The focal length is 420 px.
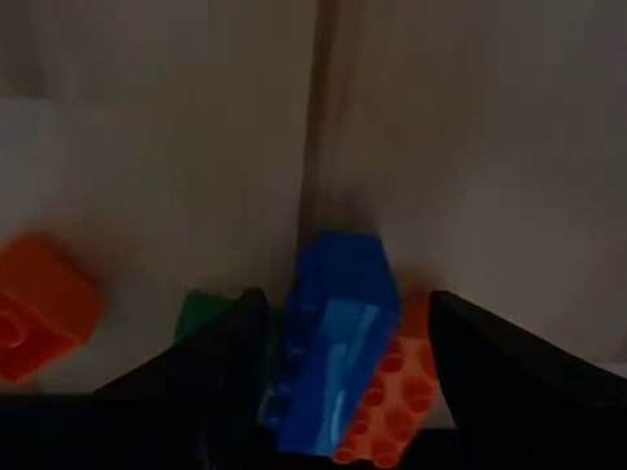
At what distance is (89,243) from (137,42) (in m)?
0.06

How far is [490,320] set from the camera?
0.283 feet

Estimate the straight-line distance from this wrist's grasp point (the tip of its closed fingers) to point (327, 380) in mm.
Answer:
20

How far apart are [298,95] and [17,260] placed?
0.291 feet

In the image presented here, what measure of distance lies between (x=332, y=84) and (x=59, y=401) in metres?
0.09

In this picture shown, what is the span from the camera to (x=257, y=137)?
11.3 cm

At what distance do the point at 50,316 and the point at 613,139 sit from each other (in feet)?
0.54

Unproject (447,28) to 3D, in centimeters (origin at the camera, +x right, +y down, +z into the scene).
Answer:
(3.2, -4.9, 10.1)

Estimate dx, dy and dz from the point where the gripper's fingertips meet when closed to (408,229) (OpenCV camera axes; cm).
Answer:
(1.9, -2.2, 2.1)

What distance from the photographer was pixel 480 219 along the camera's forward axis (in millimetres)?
129

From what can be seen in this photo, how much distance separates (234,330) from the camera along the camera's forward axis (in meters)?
0.08

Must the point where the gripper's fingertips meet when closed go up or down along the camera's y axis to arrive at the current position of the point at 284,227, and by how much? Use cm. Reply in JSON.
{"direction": "up", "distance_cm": 2.2}

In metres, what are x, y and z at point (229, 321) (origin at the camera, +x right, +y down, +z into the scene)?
(-0.017, 0.017, 0.084)

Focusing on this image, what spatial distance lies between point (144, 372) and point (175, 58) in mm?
74

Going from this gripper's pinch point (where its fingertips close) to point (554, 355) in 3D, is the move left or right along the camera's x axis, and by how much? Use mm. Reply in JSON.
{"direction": "right", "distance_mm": 30}

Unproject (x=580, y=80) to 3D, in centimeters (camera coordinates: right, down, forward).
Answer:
(6.9, -4.0, 10.9)

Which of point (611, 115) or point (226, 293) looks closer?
point (611, 115)

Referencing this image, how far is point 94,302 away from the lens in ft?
0.43

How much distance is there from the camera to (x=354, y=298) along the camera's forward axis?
0.10m

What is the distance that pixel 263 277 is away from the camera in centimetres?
13.7

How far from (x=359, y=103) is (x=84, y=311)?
3.93 inches

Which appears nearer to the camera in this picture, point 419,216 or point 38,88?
point 38,88

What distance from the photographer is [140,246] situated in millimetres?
129

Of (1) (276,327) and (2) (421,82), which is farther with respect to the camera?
(1) (276,327)

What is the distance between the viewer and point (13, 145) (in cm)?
11.1
